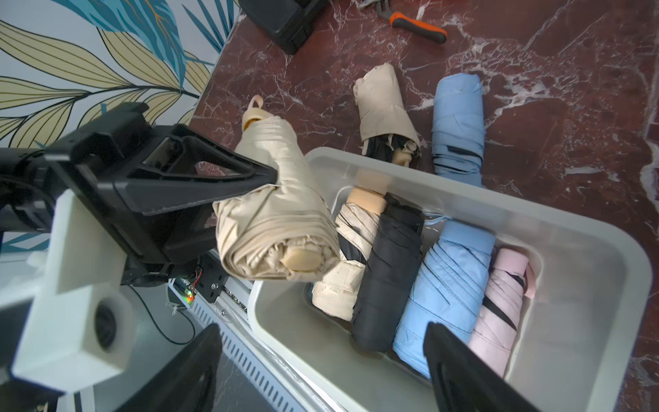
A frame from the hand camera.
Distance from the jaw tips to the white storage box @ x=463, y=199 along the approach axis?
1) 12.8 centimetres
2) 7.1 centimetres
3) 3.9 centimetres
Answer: 1
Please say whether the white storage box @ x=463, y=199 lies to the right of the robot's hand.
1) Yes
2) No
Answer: 1
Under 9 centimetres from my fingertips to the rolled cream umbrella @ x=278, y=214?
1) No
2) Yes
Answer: 2
